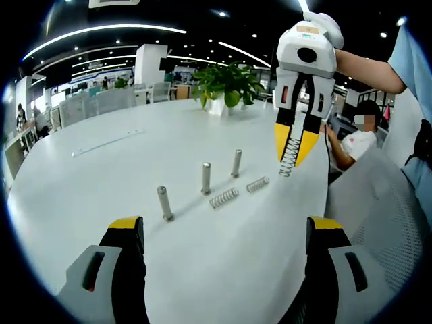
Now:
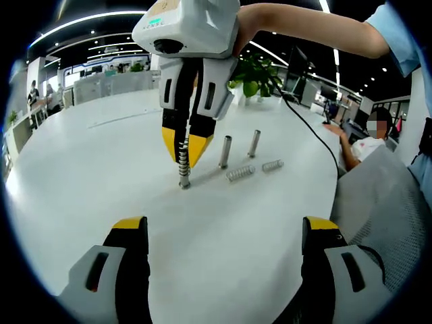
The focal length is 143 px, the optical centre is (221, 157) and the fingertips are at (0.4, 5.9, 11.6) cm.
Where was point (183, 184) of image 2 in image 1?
[167, 217]
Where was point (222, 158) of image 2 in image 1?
[204, 184]
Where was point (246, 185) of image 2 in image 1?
[231, 208]
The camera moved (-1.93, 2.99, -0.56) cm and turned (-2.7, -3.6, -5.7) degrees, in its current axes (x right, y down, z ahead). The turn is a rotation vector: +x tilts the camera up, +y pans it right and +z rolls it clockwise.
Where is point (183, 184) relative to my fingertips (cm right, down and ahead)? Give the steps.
In image 1: (167, 217)
Lens distortion: too large to triangulate
Depth ≈ 19.1 cm
Right of the camera ≈ -5.2 cm
Down from the camera ≈ 3.7 cm
Offset = (right, down, depth) − fingertips = (-5.2, 3.7, 19.1) − (0.4, 5.9, 11.6) = (-5.6, -2.2, 7.5) cm
Between the fingers? no
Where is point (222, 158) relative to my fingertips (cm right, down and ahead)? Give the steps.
In image 1: (204, 184)
Lens distortion: small
With the camera's turn undone = (204, 184) rotated by (2.7, 3.6, 5.7) degrees = (211, 176)
Shift in y = 176 − 158 = 18 px
Pixels from centre = 176 − 157 = 19 px
Depth = (focal length × move down − pixels from centre × move ahead) / shift = (143 × 2.99 − 19 × (-0.56)) / 18 = (427.57 − (-10.64)) / 18 = 438.21 / 18 = 24.3 cm
Right of the camera = (x − centre x) × depth / focal length = (222 − 221) × 24.3 / 143 = 0.2 cm
Down from the camera = (y − centre y) × depth / focal length = (158 − 157) × 24.3 / 143 = 0.2 cm
Offset = (right, down, depth) − fingertips = (0.2, 0.2, 24.3) − (0.4, 5.9, 11.6) = (-0.2, -5.7, 12.7) cm
Between the fingers? no
